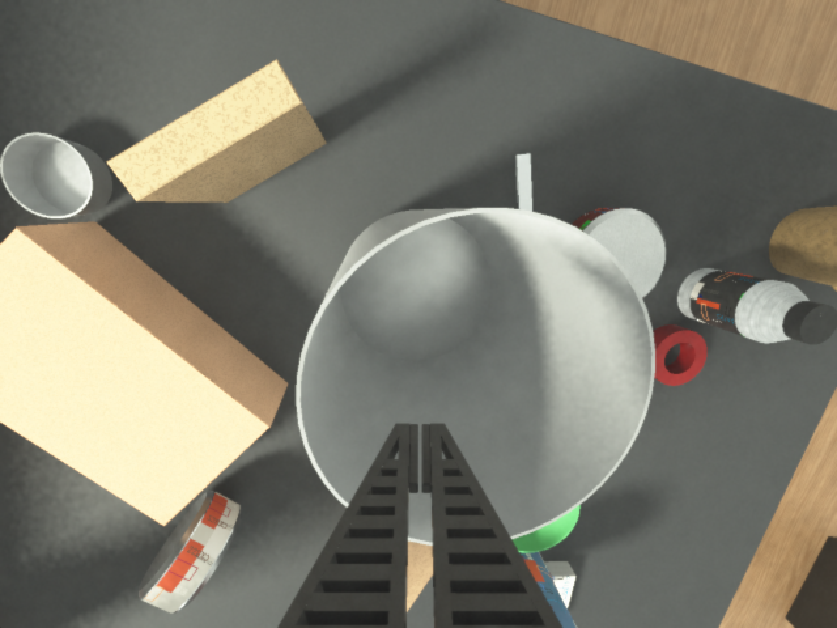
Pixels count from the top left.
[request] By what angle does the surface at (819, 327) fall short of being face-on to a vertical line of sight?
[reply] Roughly 0°.
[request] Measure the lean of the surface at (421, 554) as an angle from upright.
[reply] Roughly 90°.
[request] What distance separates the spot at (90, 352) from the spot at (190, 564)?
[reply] Roughly 173 mm.
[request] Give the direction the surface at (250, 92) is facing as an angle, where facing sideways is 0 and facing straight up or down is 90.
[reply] Roughly 90°.
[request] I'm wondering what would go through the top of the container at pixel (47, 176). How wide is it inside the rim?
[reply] Roughly 52 mm.
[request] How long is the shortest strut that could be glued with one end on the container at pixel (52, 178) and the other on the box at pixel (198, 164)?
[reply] Roughly 68 mm.
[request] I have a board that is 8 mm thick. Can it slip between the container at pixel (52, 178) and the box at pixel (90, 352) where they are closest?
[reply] Nope.
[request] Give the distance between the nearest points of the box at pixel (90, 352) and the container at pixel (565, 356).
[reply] Roughly 73 mm.
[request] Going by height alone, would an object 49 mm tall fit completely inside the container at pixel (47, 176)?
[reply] Nope.
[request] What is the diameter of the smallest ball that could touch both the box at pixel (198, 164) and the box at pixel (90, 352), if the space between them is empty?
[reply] Roughly 80 mm.
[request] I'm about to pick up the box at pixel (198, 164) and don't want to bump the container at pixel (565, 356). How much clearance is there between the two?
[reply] Roughly 67 mm.
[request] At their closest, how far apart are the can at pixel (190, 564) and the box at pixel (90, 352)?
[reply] Roughly 16 mm.
